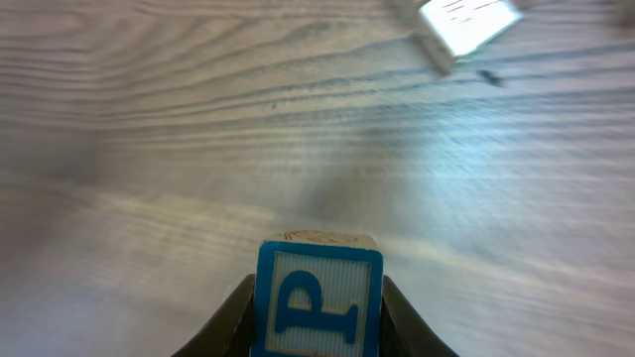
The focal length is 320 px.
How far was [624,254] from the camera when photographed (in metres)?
0.16

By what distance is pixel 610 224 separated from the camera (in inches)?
6.32

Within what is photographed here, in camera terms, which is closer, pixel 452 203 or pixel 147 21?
pixel 452 203

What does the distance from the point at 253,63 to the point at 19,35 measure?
0.20m

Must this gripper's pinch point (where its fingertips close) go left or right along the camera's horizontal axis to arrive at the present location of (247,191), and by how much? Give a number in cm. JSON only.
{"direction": "left", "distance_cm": 4.2}

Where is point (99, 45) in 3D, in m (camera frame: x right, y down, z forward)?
(-0.155, -0.096, 0.230)

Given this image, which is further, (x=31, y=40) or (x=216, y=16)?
(x=31, y=40)

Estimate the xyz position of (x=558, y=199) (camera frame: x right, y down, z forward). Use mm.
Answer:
(127, 12, 166)

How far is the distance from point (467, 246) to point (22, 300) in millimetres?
321

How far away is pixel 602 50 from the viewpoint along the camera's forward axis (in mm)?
162

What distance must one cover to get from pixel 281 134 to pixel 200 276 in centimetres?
10.7

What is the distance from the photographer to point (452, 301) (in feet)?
0.58

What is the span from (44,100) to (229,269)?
0.19m

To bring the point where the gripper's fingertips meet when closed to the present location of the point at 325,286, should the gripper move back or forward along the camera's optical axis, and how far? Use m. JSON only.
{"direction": "back", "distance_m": 0.017}

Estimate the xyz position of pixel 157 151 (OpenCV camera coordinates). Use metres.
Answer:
(-0.108, -0.018, 0.219)

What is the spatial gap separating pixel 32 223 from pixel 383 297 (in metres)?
0.29

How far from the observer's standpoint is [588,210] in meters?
0.16

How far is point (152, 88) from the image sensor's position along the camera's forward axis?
0.723ft

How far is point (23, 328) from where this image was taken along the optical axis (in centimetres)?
24.5

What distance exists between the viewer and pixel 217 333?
0.06 m

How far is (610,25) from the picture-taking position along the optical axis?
0.16 meters

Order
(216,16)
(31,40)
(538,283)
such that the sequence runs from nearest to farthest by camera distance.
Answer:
(538,283) → (216,16) → (31,40)

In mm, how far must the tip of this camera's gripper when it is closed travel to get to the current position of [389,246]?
100

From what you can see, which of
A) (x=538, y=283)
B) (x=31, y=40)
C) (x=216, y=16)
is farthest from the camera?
(x=31, y=40)

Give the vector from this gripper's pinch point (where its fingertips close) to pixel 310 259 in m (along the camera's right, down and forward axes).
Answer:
(-0.001, -0.015, -0.016)

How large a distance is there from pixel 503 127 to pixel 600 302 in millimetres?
101

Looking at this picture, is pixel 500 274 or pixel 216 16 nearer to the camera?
pixel 500 274
